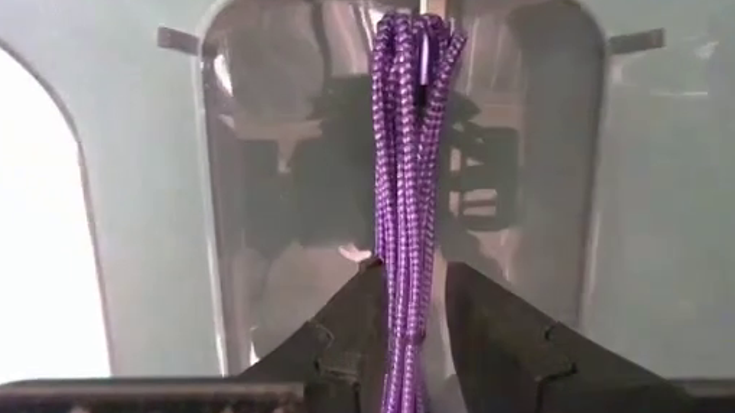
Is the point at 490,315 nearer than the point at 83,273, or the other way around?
the point at 490,315

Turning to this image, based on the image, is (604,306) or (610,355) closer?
(610,355)

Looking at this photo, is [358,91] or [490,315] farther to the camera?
[358,91]

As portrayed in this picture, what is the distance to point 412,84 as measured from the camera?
0.118m

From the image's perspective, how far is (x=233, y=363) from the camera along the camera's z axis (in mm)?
157

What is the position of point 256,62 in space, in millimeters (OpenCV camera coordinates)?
(-32, -41, 133)

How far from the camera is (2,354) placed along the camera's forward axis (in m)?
0.152

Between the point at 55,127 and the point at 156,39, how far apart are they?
4.0 cm

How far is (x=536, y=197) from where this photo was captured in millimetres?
147

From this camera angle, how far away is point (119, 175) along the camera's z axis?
0.458 ft

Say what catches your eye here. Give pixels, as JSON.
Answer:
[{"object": "purple-looking cable", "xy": [407, 152]}]

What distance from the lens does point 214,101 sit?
0.135 metres

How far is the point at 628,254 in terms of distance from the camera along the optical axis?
0.154m

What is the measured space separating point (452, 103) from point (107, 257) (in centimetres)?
11.6

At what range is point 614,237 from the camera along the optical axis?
15.2 cm

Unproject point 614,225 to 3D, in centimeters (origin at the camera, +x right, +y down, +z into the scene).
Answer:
(8.1, 0.6, 15.1)

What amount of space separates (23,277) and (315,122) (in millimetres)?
103

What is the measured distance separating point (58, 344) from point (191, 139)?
0.267 ft
